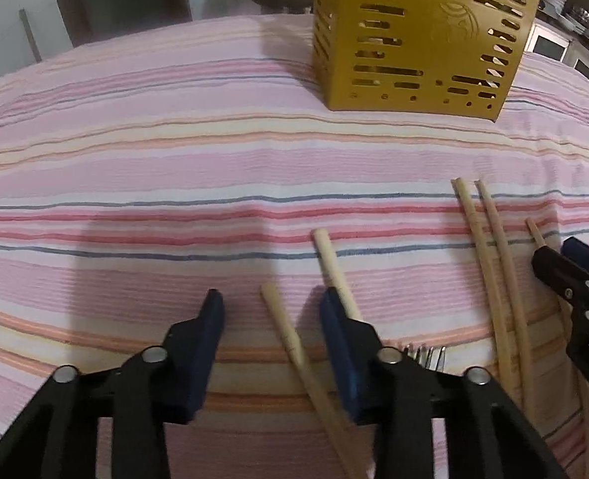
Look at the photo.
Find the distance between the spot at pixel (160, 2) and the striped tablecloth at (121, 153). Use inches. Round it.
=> 56 in.
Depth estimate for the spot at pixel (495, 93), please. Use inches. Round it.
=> 7 in.
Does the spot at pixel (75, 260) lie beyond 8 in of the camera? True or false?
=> False.
